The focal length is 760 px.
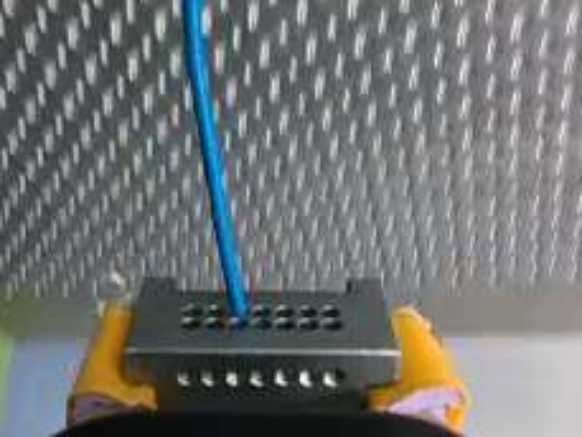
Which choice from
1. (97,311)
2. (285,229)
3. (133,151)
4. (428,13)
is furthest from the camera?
(97,311)

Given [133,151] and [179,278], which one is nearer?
[133,151]

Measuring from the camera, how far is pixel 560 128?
0.340 meters

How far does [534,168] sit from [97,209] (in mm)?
226

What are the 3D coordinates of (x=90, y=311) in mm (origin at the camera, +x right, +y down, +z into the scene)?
(-133, 61, 500)

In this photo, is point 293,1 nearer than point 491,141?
Yes

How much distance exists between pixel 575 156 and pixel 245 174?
15.3 cm

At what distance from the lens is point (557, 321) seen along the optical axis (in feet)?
1.497

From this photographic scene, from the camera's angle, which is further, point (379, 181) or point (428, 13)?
point (379, 181)

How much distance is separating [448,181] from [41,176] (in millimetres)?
209

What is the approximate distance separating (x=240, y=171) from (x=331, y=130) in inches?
2.15

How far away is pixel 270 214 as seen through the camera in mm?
404

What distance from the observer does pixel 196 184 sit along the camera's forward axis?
390 millimetres

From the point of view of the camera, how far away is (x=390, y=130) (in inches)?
13.78

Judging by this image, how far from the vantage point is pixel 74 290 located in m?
0.483

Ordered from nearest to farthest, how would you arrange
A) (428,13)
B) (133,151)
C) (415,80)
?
(428,13)
(415,80)
(133,151)

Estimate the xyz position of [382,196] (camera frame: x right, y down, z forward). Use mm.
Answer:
(46, -11, 385)

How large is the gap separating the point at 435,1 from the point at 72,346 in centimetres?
38.1

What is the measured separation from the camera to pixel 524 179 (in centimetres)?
36.7

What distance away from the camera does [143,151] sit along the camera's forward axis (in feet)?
1.230

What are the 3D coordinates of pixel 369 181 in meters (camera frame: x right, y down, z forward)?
(0.039, -0.018, 0.377)

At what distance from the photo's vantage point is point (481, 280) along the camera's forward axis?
43.3 cm

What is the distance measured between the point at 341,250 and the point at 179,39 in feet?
0.519
